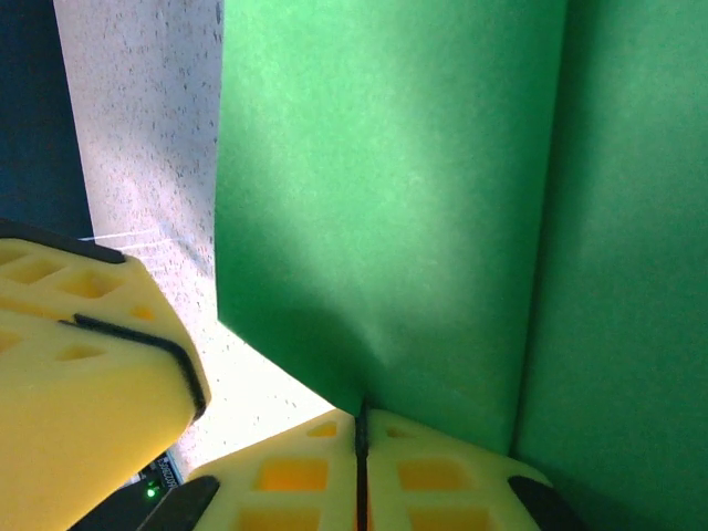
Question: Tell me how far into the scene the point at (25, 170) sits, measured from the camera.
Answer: around 47.0 centimetres

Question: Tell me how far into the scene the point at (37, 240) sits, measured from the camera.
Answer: around 9.5 centimetres

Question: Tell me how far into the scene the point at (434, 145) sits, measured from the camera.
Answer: around 6.1 centimetres

